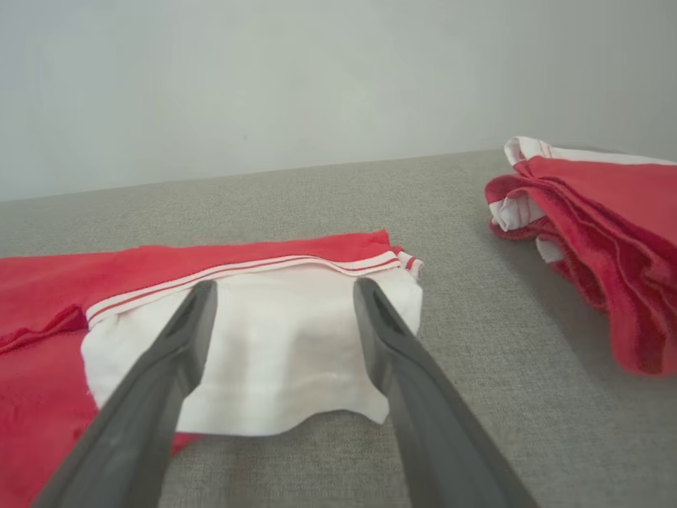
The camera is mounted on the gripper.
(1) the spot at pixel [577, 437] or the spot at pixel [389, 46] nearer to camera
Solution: The spot at pixel [577, 437]
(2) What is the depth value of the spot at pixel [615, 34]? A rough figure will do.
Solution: ~16 inches
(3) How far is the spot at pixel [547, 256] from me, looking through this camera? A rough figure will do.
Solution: ~8 inches
